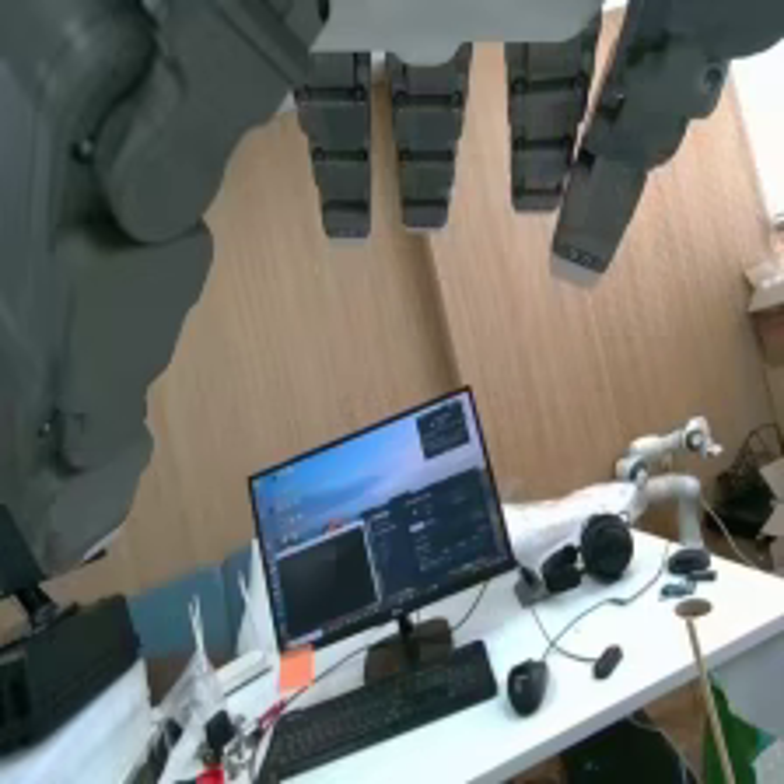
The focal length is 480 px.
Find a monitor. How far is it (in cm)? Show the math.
Location: (383, 523)
Edges: (264, 570), (490, 477)
Span in pixels = √((490 − 264)² + (570 − 477)²) = 244 px
Actual span ≈ 53.1 cm
Depth = focal length × actual span ÷ span in pixels = 480 × 53.1 ÷ 244 = 104.5 cm
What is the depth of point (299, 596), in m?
1.059
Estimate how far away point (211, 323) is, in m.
2.769
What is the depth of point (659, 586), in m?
0.951
